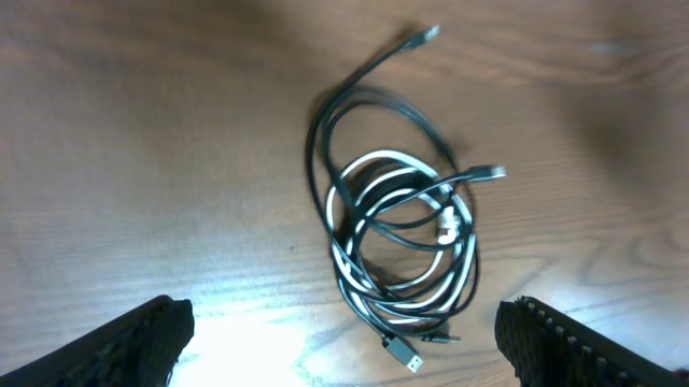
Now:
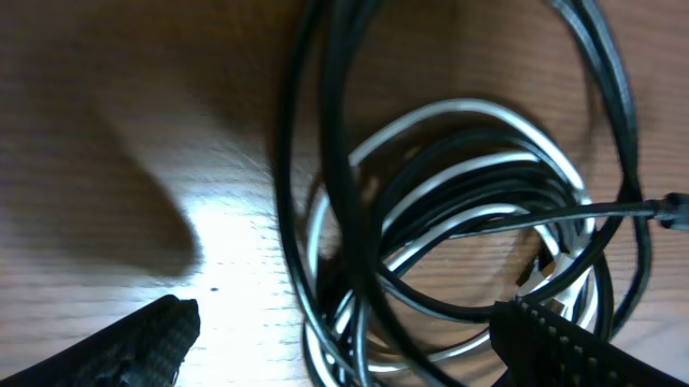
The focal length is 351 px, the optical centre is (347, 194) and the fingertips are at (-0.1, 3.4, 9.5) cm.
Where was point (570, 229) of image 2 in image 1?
[437, 195]
